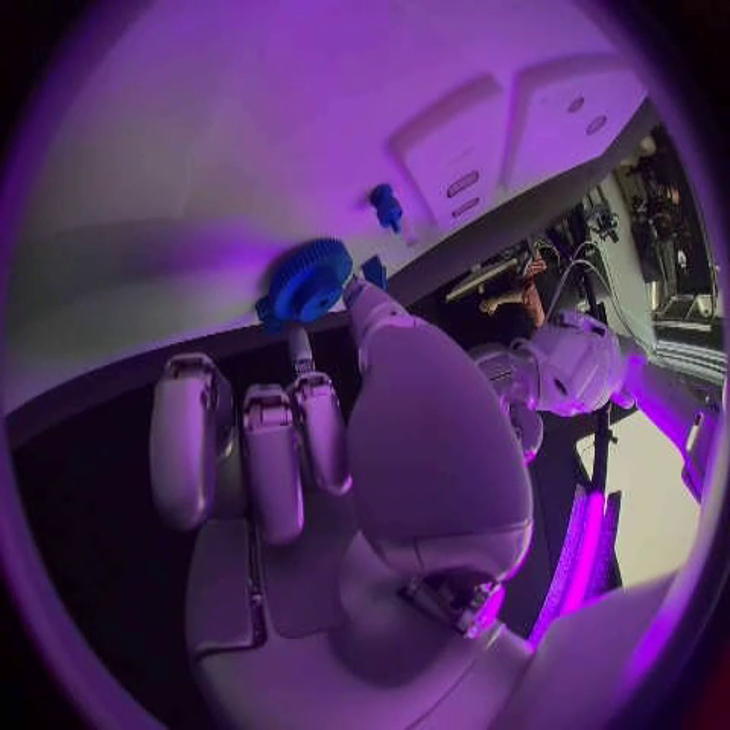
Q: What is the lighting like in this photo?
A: Dim with a purple tint
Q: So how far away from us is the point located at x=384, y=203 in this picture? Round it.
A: ~10 centimeters
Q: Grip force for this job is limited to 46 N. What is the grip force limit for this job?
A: 46 N
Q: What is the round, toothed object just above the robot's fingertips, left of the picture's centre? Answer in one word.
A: Gear
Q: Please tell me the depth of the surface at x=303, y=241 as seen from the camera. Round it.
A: ~11 centimeters
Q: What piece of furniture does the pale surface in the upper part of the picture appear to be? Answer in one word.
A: Table
